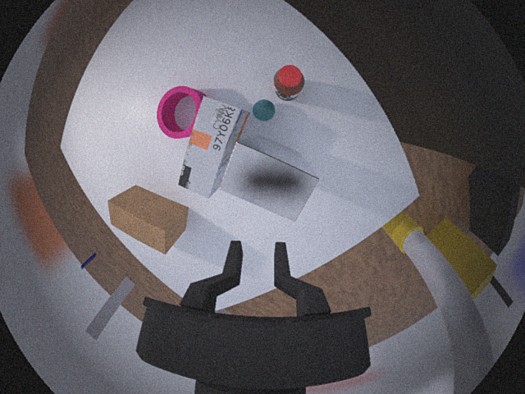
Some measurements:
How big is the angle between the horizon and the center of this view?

About 67°

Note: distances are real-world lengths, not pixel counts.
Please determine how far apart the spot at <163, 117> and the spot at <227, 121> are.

About 15 cm

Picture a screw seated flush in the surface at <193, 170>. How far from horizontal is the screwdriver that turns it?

About 90°

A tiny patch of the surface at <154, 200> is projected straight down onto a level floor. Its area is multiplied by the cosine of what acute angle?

About 90°

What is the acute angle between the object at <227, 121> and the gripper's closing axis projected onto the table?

About 68°

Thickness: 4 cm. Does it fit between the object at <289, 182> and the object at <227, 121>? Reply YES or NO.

NO

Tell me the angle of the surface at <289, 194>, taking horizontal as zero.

About 0°

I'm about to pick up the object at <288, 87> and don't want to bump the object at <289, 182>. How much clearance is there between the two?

About 8 cm

